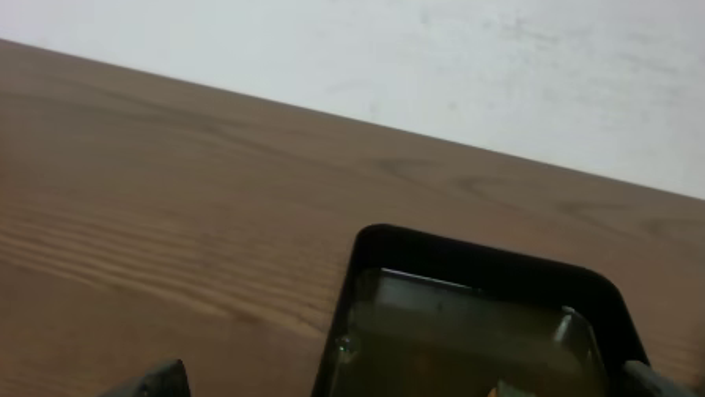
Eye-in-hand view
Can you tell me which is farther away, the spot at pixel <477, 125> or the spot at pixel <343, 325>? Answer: Looking at the spot at pixel <477, 125> and the spot at pixel <343, 325>, the one further back is the spot at pixel <477, 125>.
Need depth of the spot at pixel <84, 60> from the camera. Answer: The range from the camera to the spot at pixel <84, 60> is 62.9 cm.
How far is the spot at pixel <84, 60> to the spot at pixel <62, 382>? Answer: Straight-line distance, the spot at pixel <84, 60> to the spot at pixel <62, 382>: 47.0 cm.
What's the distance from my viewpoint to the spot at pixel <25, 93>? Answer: In this image, the depth of the spot at pixel <25, 93> is roughly 53.2 cm.
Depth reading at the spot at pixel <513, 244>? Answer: Measured from the camera, the spot at pixel <513, 244> is 43.9 cm away.
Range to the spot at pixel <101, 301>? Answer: The spot at pixel <101, 301> has a depth from the camera of 31.8 cm.
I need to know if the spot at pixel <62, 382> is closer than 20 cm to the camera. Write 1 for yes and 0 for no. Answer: 0
